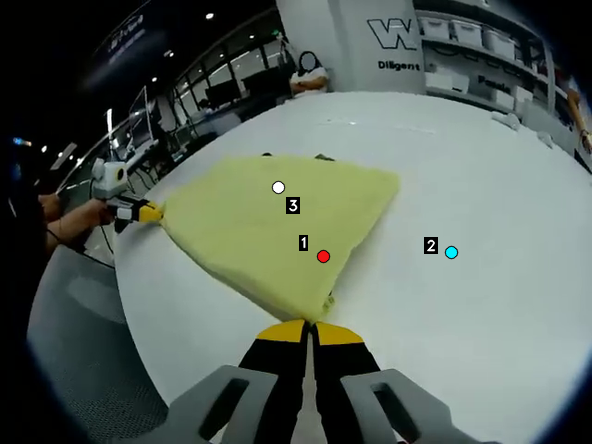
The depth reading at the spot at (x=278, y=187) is 0.24 m.
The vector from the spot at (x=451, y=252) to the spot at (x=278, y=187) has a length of 0.20 m.
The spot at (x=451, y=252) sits 0.13 m from the camera.
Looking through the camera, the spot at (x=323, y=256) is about 0.15 m away.
